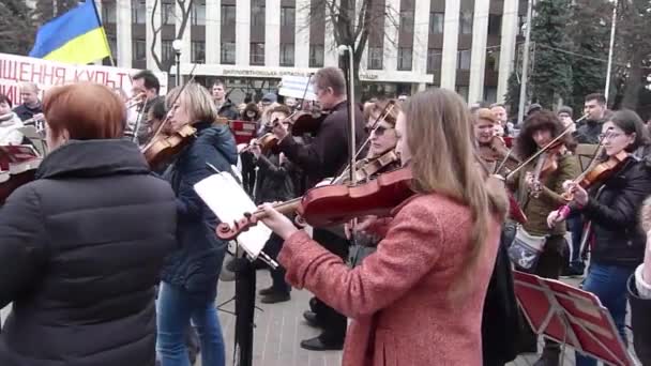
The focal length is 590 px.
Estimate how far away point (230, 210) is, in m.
2.182
